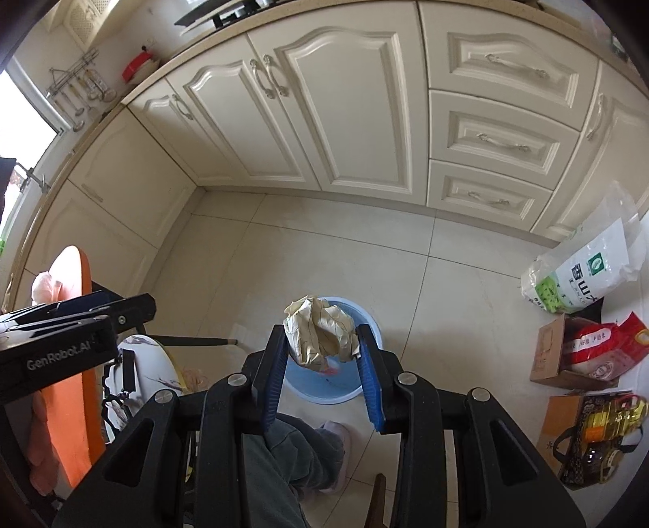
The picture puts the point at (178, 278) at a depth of 45.2 inches.
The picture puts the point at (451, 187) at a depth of 27.0 inches.
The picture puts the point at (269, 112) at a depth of 26.3 inches.
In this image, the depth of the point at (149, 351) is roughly 16.7 inches.
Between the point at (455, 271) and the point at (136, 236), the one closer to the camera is the point at (455, 271).
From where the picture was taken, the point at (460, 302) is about 29.0 inches away.
